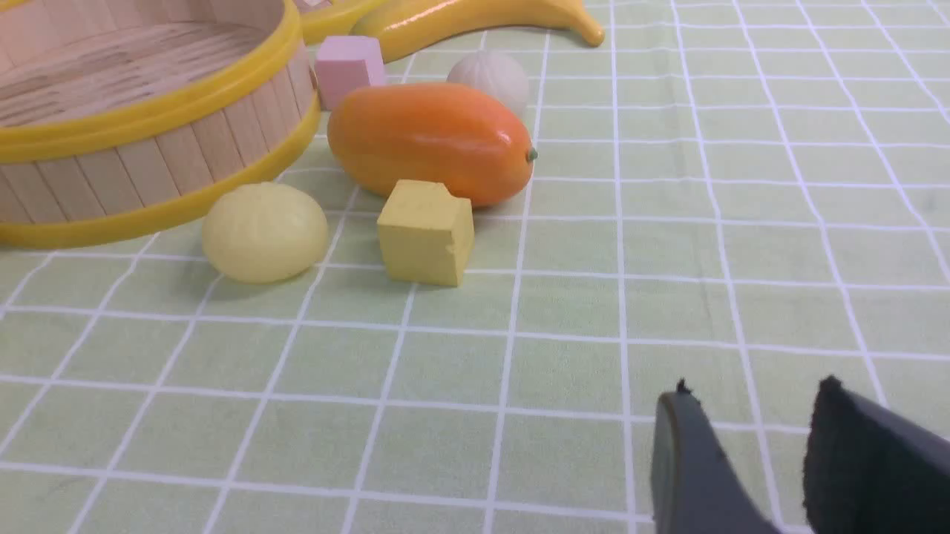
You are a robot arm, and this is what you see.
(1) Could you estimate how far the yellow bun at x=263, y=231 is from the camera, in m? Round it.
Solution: 0.31 metres
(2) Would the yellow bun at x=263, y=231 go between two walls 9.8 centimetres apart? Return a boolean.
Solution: true
